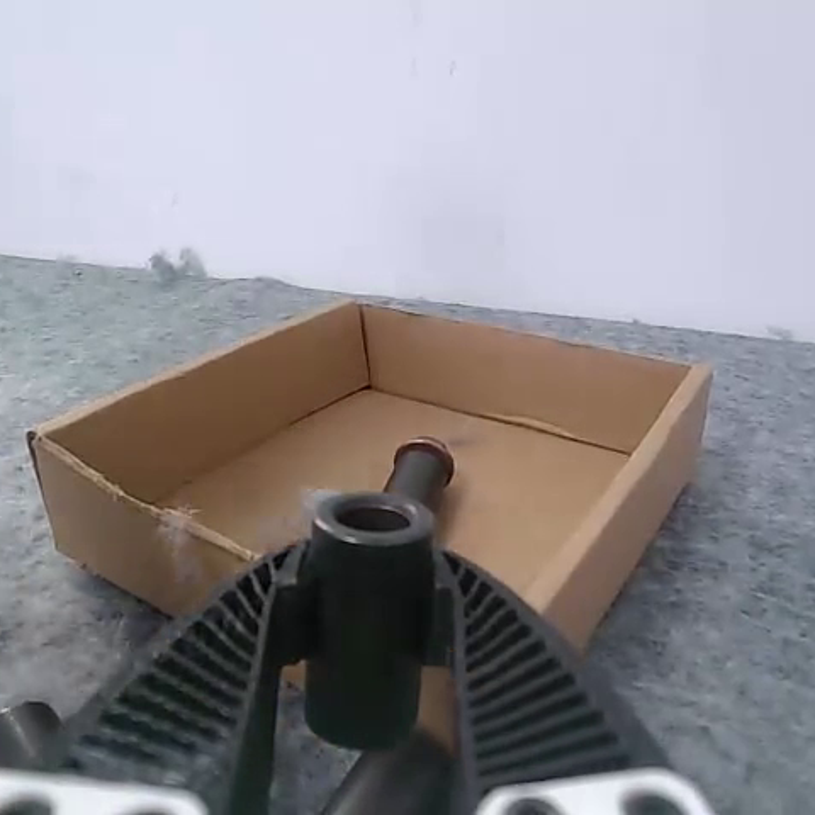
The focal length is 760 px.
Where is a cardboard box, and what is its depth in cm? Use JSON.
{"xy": [109, 493], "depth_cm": 19.1}
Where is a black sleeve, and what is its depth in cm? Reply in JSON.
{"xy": [367, 652], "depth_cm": 10.9}
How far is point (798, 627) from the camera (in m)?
0.20
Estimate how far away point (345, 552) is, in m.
0.10
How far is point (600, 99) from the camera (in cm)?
35.5
